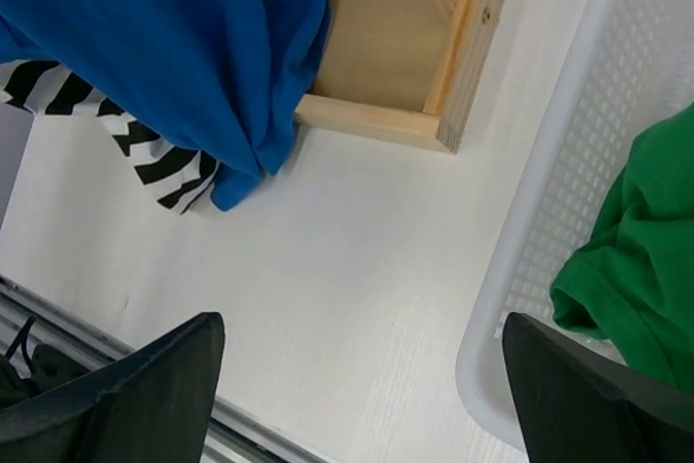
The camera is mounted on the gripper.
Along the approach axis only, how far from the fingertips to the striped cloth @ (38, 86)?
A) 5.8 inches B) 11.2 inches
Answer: B)
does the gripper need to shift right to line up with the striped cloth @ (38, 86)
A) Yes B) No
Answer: B)
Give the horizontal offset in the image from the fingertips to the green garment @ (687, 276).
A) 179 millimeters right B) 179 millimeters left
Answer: A)
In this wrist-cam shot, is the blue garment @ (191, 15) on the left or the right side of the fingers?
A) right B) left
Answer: B)
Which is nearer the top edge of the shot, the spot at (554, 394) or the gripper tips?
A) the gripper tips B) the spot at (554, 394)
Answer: A)
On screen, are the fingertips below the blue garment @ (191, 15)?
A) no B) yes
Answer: B)
